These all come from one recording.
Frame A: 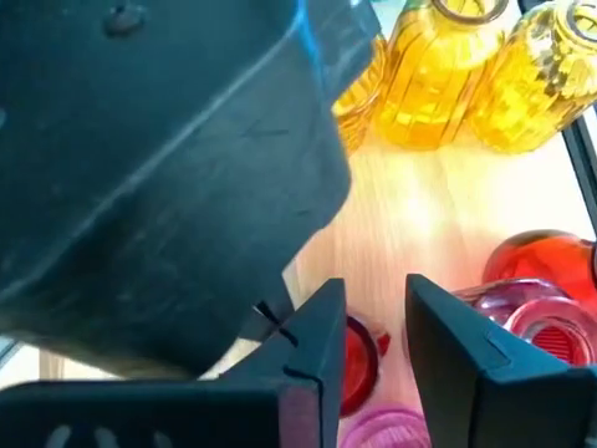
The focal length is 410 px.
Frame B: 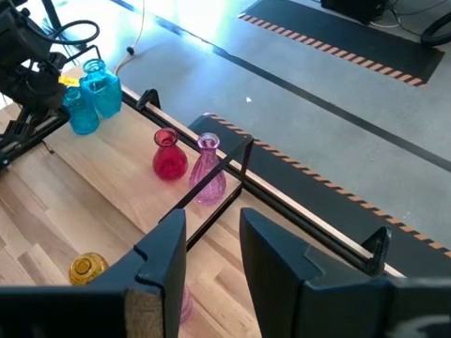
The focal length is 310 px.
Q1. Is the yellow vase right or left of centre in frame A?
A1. right

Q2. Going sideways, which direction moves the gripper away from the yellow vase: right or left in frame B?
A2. right

